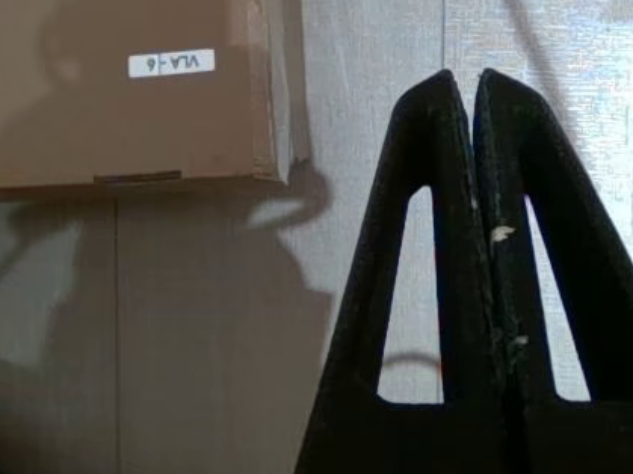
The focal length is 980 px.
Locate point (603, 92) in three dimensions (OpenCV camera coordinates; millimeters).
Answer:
(195, -98, 643)

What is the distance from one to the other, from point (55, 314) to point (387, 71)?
0.28 metres

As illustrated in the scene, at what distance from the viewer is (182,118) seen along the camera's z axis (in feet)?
1.62

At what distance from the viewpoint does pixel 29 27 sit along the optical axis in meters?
0.50

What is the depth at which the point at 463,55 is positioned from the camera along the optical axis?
63.8cm

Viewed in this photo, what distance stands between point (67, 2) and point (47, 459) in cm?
32.9

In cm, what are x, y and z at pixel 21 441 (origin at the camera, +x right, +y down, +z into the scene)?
(-19.5, 13.5, 68.2)

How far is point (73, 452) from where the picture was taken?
680 millimetres

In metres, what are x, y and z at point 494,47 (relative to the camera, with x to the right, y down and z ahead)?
(0.121, -0.129, 0.646)

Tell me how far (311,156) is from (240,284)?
0.321 feet

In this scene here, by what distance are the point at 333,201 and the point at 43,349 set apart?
8.58 inches

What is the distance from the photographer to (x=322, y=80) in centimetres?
65.1

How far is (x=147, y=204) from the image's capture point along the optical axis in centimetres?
65.6

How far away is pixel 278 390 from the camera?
0.67 m

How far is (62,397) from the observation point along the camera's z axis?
2.222 ft

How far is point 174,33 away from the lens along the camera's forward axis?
0.49m
